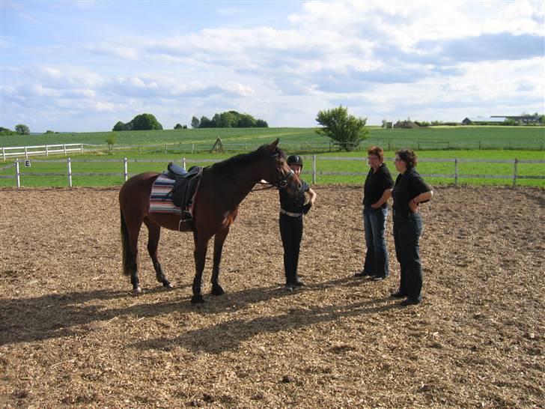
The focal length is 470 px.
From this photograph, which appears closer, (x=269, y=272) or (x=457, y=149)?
(x=269, y=272)

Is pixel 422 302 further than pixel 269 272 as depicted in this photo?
No

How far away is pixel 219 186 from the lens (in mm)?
5898

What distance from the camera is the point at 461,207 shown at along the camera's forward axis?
1279cm

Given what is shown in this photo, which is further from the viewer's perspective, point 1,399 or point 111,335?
point 111,335

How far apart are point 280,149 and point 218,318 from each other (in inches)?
83.0

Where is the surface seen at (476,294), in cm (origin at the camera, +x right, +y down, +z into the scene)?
(262, 116, 608)

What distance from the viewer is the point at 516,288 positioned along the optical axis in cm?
626

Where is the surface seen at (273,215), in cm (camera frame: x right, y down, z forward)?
(3, 28, 1216)

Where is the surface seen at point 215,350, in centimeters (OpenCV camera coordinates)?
(-55, 141, 455)

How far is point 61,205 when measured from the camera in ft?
45.4

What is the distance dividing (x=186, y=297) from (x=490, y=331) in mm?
3647

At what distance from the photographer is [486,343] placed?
4641 mm

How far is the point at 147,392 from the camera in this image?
376 cm

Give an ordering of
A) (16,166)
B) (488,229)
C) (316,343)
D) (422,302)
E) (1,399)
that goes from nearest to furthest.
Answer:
(1,399), (316,343), (422,302), (488,229), (16,166)

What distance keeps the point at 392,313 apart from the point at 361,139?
1658 inches

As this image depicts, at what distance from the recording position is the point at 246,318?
541 centimetres

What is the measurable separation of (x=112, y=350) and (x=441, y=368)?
3.06 meters

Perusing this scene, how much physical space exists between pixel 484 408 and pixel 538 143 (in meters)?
55.7

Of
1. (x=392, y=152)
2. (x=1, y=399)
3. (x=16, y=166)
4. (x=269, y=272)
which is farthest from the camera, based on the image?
(x=392, y=152)

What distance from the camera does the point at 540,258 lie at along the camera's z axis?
25.4 ft

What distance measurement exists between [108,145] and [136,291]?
45.6 meters

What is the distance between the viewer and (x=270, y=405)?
3.55 m
